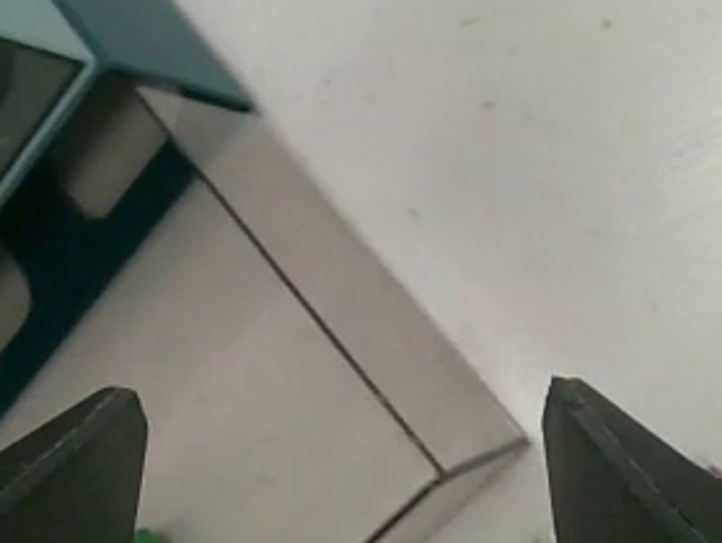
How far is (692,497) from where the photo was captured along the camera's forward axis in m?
0.096

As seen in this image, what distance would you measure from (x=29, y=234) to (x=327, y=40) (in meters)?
0.159

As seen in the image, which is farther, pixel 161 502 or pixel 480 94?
pixel 161 502

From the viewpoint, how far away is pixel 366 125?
35.7 cm

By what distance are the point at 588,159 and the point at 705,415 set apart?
0.085 m

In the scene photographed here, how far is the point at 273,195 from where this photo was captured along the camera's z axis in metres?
0.376

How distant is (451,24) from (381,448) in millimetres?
145

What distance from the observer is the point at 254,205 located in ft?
1.246

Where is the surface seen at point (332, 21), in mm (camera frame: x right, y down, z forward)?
(-10, -89, 366)

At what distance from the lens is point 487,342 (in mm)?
330

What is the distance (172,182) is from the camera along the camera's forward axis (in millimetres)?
396

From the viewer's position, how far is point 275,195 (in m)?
0.375

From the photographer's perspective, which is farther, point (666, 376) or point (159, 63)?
point (159, 63)

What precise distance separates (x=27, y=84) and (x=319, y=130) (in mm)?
108

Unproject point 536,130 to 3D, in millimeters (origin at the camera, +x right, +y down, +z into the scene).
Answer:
(56, -45, 325)

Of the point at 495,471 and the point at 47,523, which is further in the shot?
the point at 495,471

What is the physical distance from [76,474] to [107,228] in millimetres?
305

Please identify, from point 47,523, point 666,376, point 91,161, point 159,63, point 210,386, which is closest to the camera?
point 47,523

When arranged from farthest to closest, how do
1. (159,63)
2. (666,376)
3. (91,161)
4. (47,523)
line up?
(91,161) > (159,63) > (666,376) > (47,523)

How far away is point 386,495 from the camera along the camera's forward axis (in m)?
0.347

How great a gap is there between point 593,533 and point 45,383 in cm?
35.4

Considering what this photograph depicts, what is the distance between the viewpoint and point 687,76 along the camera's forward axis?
0.302 m

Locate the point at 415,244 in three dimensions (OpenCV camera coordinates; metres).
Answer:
(0.018, -0.009, 0.345)
